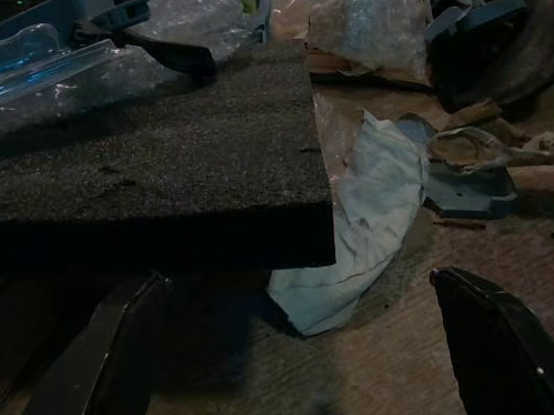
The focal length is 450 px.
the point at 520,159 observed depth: 227 millimeters.
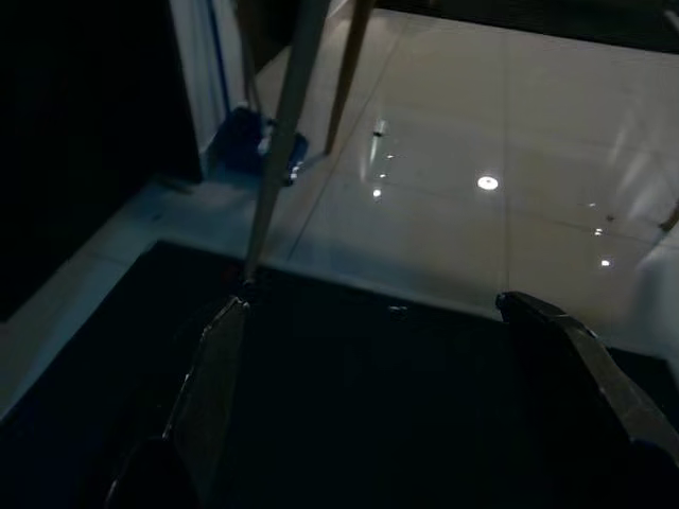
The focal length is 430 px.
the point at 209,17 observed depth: 1116 millimeters.
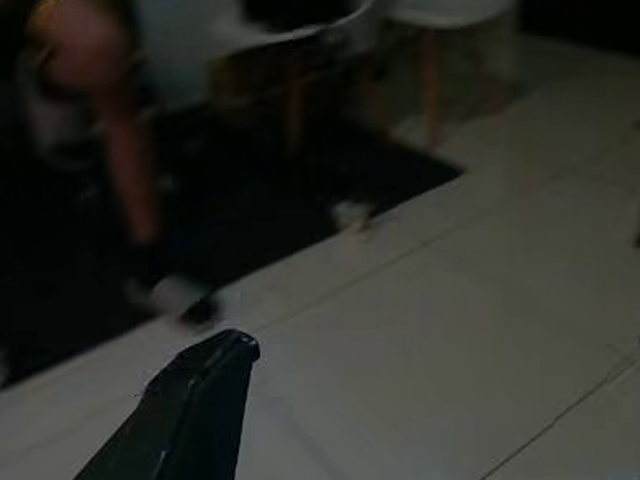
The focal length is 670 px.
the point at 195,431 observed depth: 80 millimeters.
